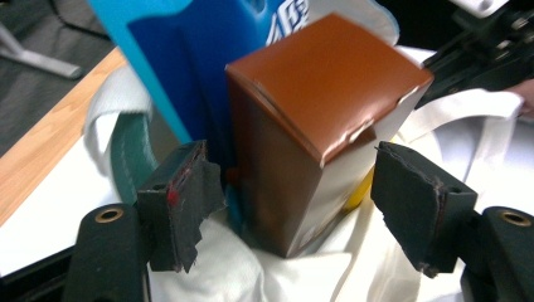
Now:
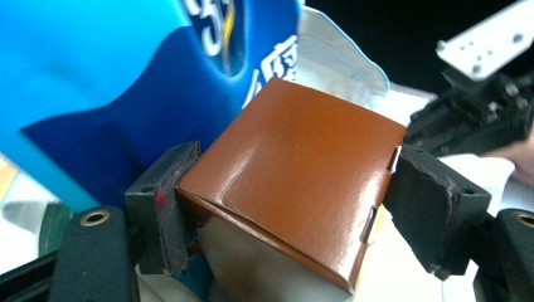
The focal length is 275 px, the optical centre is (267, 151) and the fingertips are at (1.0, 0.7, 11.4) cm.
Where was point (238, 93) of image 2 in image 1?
[262, 29]
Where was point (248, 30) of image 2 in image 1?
out of view
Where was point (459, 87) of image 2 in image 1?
[469, 28]
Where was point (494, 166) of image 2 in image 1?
[501, 102]
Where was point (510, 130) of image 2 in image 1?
[519, 64]
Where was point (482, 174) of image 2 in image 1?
[490, 109]
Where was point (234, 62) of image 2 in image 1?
[258, 0]
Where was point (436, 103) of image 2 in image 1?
[447, 48]
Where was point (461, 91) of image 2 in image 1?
[472, 31]
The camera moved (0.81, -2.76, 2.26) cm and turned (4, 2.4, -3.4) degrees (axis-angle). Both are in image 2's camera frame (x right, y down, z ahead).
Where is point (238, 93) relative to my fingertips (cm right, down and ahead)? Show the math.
Same point in image 1: (262, 29)
Lens distortion: small
Corrected for the turn = (262, 29) rotated by (-4, -2.4, 3.4) degrees = (257, 51)
Shift in y = 51 - 93 = -42 px
Pixels from centre = 51 - 151 = -100 px
Depth = (focal length · move down - pixels from centre · move ahead) / shift = (275 · (-2.76) - (-100) · 2.26) / (-42) = (-759 - (-226)) / (-42) = -533 / (-42) = 12.7 cm
Right of the camera = (x - centre x) · depth / focal length = (238 - 267) · 12.7 / 275 = -1.3 cm
Down from the camera = (y - centre y) · depth / focal length = (93 - 151) · 12.7 / 275 = -2.7 cm
From the fingertips = (right, down, depth) - fingertips = (-1.3, -2.7, 12.7) - (1.0, 0.7, 11.4) = (-2.3, -3.4, 1.3) cm
Is that point where the fingertips would close? no
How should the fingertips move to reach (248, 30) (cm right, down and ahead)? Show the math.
Same point in image 1: out of view, so can't triangulate
Depth ≈ 13.6 cm
Right of the camera = (x - centre x) · depth / focal length = (248 - 267) · 13.6 / 275 = -0.9 cm
Down from the camera = (y - centre y) · depth / focal length = (30 - 151) · 13.6 / 275 = -6.0 cm
From the fingertips = (right, down, depth) - fingertips = (-0.9, -6.0, 13.6) - (1.0, 0.7, 11.4) = (-1.9, -6.7, 2.2) cm
Is that point where the fingertips would close? no
